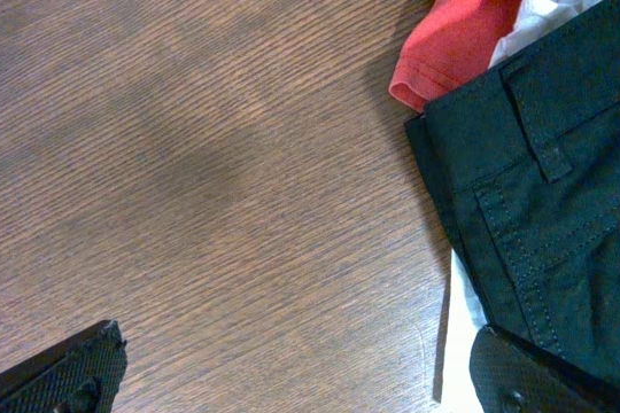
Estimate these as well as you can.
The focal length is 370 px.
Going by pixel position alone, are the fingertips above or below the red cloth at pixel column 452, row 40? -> Below.
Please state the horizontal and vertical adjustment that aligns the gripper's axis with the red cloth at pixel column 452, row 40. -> Right: 7.4 centimetres and up: 6.9 centimetres.
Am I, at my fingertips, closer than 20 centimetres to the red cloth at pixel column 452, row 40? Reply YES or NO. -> YES.
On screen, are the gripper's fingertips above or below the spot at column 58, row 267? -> Below.
